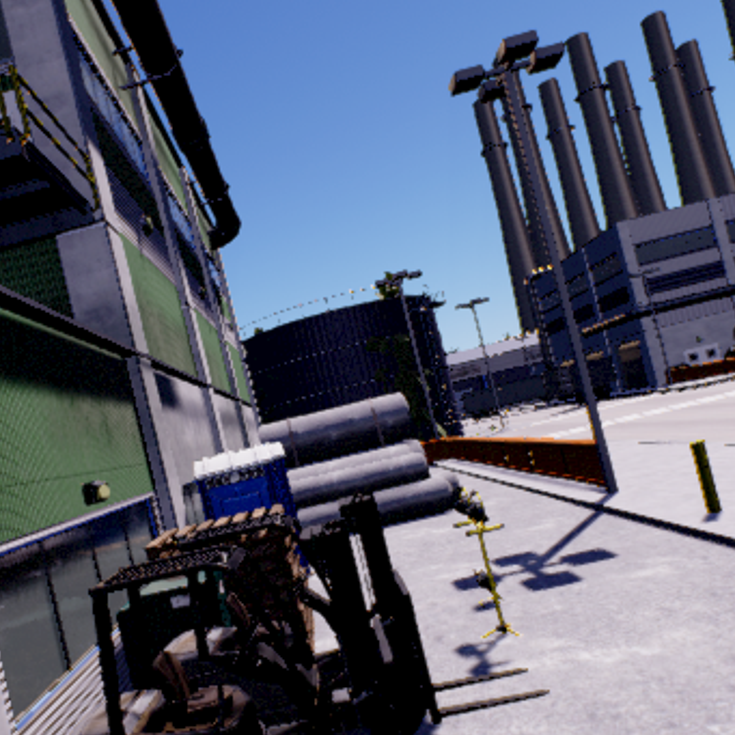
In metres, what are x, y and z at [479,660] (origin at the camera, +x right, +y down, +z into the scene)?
(1.23, 3.35, 7.83)

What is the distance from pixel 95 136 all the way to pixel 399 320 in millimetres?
44939

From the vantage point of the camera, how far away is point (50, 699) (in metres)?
5.93

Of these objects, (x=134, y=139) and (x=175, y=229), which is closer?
(x=134, y=139)

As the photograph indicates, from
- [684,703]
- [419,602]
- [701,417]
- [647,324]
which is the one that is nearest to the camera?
[684,703]

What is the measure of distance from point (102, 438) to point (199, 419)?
8764 millimetres

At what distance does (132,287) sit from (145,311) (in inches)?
68.3

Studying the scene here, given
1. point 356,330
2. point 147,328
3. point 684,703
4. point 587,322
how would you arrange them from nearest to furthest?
point 684,703 < point 147,328 < point 356,330 < point 587,322

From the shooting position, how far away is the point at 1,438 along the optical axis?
6.26 metres

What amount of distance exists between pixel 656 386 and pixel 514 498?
4835cm

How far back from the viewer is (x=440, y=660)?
805 centimetres

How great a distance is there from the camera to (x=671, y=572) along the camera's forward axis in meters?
9.82

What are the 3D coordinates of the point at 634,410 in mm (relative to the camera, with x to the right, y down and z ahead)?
(15618, 2828, 44257)

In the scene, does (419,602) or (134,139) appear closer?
(419,602)

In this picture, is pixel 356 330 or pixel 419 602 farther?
pixel 356 330

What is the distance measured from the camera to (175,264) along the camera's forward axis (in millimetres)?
20164

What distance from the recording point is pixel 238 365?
111ft

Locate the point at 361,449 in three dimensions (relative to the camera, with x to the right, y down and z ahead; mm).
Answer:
(-360, 3082, 25437)

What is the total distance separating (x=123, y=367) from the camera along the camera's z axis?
1165 centimetres

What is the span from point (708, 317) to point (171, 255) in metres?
58.8

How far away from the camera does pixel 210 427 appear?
64.5 ft

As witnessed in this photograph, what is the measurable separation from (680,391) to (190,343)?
42600mm

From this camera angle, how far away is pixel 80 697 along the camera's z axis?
6497 millimetres
